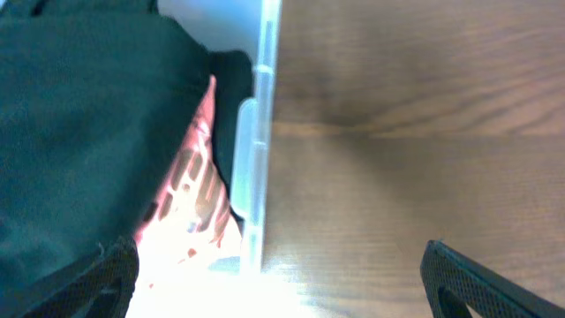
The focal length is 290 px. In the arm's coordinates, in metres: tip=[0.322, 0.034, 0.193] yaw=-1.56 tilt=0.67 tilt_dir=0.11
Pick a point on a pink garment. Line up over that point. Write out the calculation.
Pink garment: at (189, 237)
Where the gripper would land: (296, 239)
Gap right in the picture ≈ -0.080 m
Gap up in the picture ≈ 0.004 m
Picture right, in the arm's axes = (cos(yaw), sin(yaw)) = (cos(-1.56), sin(-1.56)) = (0.011, -1.000)
Picture up, in the arm's axes = (-sin(yaw), cos(yaw)) = (1.000, 0.011)
Move = gap right · picture right + gap up · picture up = -0.080 · (0.011, -1.000) + 0.004 · (1.000, 0.011) = (0.003, 0.080) m
Target = tip + move = (0.322, 0.034) + (0.003, 0.080) = (0.325, 0.114) m
Length of the move = √(0.003² + 0.080²) = 0.080 m
Lined up before moving (within 0.02 m)? 0.080 ≥ 0.02, so no
